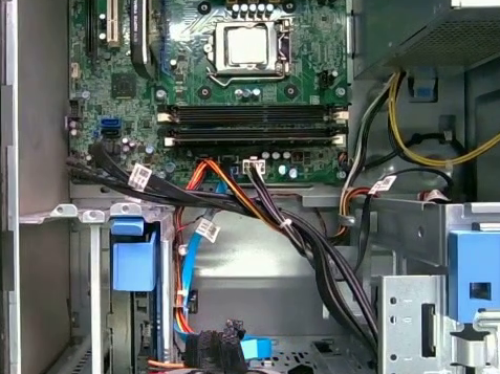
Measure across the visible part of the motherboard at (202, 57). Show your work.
Physical span ≈ 24.2 cm
Opposite edges: (70, 57), (346, 57)
Apparent span = 346 - 70 = 276 px
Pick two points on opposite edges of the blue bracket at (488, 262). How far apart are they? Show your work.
Physical span ≈ 3.9 cm
Opposite edges: (488, 232), (488, 309)
Apparent span = 309 - 232 = 77 px
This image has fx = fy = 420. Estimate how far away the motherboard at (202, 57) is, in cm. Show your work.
Distance = focal length · physical span / apparent span = 420 · 24.2 / 276 = 36.8 cm
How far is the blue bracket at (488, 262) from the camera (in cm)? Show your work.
Distance = focal length · physical span / apparent span = 420 · 3.9 / 77 = 21.3 cm
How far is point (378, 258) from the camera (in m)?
0.35
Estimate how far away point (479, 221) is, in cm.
21.3
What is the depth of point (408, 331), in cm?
21.6
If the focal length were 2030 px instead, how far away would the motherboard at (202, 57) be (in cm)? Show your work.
Distance = focal length · physical span / apparent span = 2030 · 24.2 / 276 = 178.0 cm
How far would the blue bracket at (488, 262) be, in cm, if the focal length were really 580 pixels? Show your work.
Distance = focal length · physical span / apparent span = 580 · 3.9 / 77 = 29.4 cm
